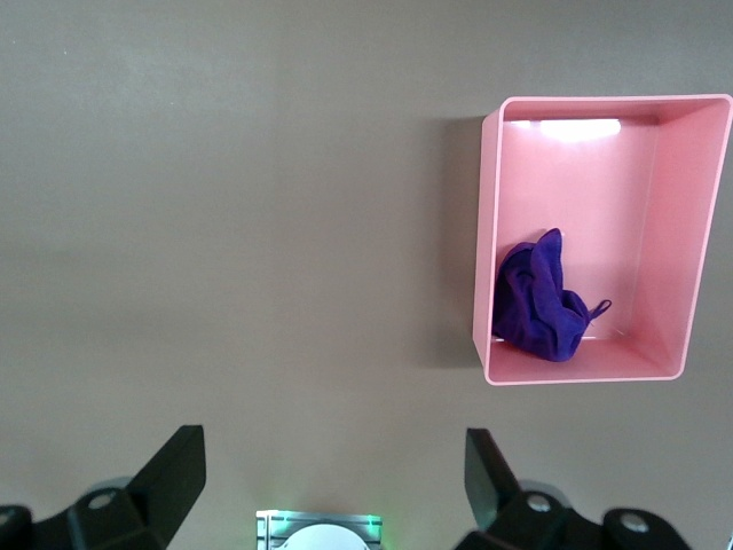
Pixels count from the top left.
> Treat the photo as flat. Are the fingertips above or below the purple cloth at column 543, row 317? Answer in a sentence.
The fingertips appear below the purple cloth at column 543, row 317 in the photo.
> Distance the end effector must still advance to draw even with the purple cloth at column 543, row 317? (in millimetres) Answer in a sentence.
Counting only the direction the gripper points, the purple cloth at column 543, row 317 is ahead of the jaw tips by 359mm.
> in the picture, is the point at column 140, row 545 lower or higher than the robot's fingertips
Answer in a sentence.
The point at column 140, row 545 is lower in the picture.
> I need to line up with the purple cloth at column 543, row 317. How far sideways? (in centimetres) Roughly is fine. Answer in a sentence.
Measured sideways from the fingers, the position of the purple cloth at column 543, row 317 is 22cm to the right.
